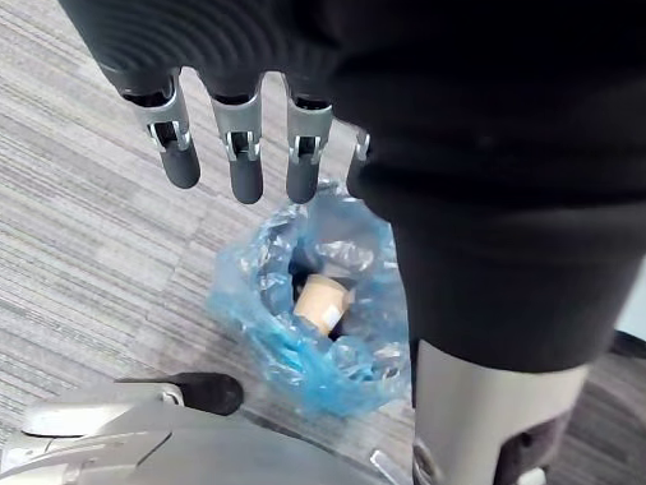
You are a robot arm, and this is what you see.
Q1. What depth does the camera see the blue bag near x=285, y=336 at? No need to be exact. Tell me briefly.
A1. Its depth is about 35 cm.

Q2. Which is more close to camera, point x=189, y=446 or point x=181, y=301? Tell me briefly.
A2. Closer: point x=189, y=446

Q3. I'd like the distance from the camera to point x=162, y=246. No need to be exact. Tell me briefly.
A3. Point x=162, y=246 sits about 59 cm away.

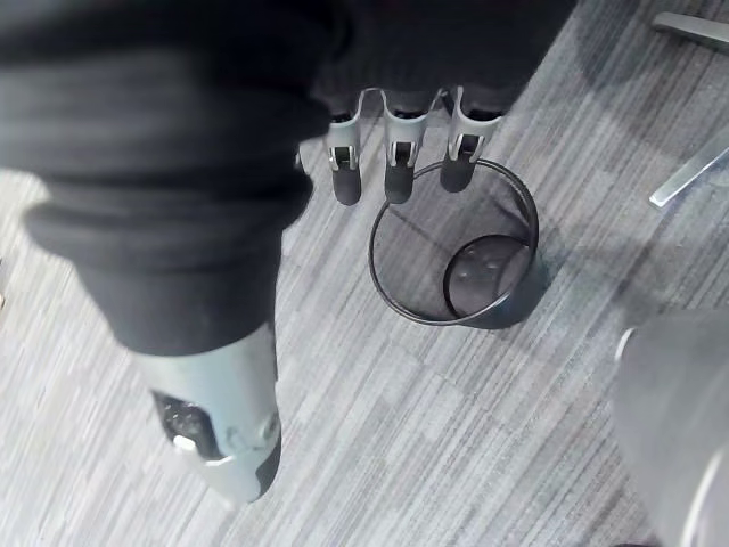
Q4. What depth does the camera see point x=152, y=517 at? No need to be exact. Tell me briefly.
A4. Its depth is about 109 cm.

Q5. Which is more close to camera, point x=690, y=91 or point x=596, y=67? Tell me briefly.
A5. Closer: point x=690, y=91

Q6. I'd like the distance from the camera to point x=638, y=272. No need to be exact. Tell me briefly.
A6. Point x=638, y=272 sits about 55 cm away.

